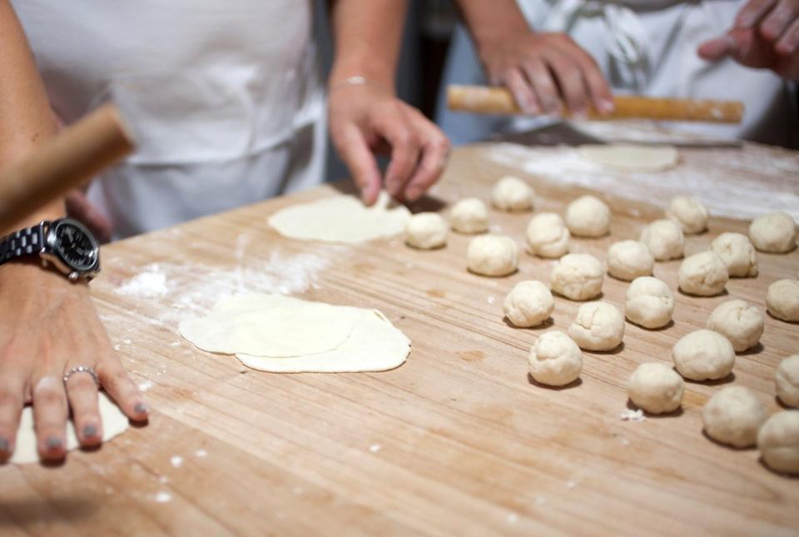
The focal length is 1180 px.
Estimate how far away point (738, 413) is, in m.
0.628
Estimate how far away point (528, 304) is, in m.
0.749
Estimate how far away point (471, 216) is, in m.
0.917
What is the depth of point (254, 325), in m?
0.746
